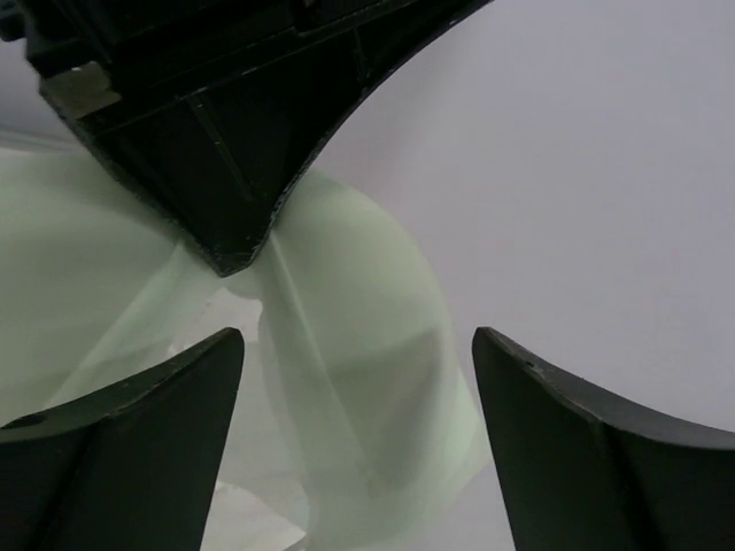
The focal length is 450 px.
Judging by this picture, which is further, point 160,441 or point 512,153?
point 512,153

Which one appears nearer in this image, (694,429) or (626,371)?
(694,429)

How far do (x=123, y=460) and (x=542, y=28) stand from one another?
534 millimetres

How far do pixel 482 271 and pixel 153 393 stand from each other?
448 millimetres

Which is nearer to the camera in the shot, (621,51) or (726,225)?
(726,225)

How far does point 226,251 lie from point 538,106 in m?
0.430

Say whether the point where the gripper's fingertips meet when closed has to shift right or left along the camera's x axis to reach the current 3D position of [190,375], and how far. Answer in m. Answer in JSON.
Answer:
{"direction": "left", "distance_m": 0.039}

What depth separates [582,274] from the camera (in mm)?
453

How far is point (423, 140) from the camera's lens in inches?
20.97

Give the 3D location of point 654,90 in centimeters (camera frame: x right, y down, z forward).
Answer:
(27.0, -17.8, 41.9)

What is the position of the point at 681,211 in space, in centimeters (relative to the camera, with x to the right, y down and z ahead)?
(28.9, -6.2, 41.0)

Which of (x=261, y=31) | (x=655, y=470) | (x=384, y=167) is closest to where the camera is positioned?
(x=655, y=470)

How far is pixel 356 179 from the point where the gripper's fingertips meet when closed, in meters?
0.458

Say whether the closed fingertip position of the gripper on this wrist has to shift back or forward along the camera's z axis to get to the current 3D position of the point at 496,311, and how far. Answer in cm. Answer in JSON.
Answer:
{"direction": "forward", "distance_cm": 34.9}

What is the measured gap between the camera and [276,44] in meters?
0.084

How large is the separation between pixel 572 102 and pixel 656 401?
0.304 metres

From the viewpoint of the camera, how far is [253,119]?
10.2cm

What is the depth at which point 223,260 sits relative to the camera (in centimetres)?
14.5

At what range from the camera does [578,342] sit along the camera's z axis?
45.8 centimetres

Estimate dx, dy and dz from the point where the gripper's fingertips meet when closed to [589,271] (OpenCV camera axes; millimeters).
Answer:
(227, -28, 301)

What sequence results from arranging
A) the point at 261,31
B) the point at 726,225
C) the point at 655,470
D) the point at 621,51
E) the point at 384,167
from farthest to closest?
the point at 384,167
the point at 621,51
the point at 726,225
the point at 261,31
the point at 655,470

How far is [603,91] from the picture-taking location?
0.440 metres

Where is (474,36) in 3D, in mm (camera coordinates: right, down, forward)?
(120, -272, 500)

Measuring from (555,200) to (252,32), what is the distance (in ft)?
1.443

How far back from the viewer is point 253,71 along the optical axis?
3.46 inches

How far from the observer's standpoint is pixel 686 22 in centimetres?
40.4

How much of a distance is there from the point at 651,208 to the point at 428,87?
0.897 feet
